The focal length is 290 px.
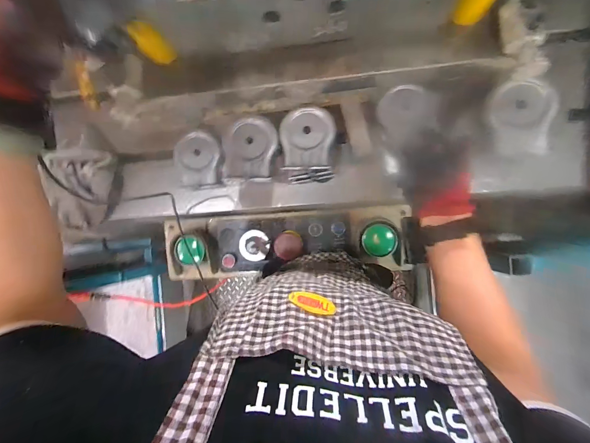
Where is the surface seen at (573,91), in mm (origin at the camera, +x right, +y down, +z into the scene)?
(518, -242, 543)

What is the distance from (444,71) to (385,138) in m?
0.134

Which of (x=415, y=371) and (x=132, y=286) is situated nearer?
(x=415, y=371)

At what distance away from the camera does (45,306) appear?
0.263 m

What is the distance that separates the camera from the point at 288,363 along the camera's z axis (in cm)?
23.4

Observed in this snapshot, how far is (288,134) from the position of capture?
0.520 metres

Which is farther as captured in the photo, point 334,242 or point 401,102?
point 334,242

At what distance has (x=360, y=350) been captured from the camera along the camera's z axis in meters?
0.250

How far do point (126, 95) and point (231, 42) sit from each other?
190mm

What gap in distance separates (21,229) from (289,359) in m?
0.248

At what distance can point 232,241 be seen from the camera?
0.663m

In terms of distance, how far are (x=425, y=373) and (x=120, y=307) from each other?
1.094m

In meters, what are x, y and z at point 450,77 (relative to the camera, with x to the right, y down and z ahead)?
(0.237, -0.220, 0.445)

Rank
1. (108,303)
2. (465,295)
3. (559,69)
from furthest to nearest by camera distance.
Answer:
1. (108,303)
2. (559,69)
3. (465,295)

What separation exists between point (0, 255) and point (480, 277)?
475 millimetres

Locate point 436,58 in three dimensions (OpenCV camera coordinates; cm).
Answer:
(21.3, -24.6, 43.9)

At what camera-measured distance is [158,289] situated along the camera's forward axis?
41.39 inches

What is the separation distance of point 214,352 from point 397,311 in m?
0.174

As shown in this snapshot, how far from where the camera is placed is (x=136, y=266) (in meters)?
1.003

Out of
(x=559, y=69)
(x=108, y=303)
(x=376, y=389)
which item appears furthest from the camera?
(x=108, y=303)

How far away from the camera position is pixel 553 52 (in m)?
0.567

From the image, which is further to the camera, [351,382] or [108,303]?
[108,303]

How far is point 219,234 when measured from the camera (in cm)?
66.3
